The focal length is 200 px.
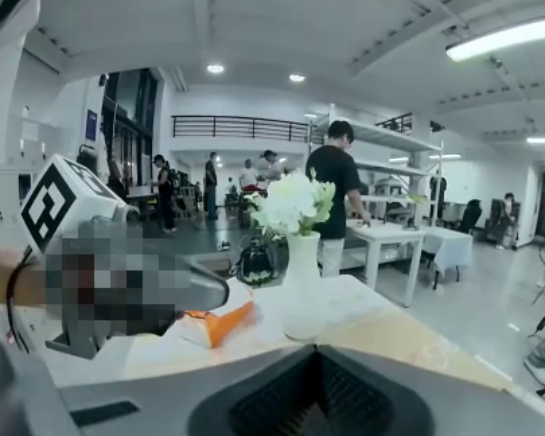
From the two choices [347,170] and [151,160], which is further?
[151,160]

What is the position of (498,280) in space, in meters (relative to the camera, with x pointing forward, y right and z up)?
(1.756, 3.350, -0.864)

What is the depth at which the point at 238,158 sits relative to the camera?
23.591 feet

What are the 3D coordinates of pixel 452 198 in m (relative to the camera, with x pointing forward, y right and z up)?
(4.652, 5.398, 0.775)

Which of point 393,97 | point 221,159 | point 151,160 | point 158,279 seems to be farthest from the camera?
point 221,159

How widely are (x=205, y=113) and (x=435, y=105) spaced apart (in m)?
6.822

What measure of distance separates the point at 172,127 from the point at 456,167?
30.549 ft

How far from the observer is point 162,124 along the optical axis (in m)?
6.143

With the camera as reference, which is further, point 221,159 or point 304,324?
point 221,159

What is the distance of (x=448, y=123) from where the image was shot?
3.008 meters

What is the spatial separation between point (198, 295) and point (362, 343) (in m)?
0.330

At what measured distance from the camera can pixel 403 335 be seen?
0.311m

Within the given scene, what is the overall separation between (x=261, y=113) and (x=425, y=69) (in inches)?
227.05

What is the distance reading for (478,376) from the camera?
160 millimetres

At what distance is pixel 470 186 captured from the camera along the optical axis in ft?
13.424

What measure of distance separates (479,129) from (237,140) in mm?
7170

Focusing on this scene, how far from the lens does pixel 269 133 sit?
282.22 inches

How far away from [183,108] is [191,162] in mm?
1913

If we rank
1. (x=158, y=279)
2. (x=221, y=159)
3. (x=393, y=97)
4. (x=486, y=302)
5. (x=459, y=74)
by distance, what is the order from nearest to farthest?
(x=158, y=279)
(x=486, y=302)
(x=459, y=74)
(x=393, y=97)
(x=221, y=159)

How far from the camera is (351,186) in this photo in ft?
4.929

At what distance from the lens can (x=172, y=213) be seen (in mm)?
3950

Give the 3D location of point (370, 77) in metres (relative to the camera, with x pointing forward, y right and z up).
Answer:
(2.603, 1.385, 2.240)

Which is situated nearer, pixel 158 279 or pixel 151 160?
pixel 158 279
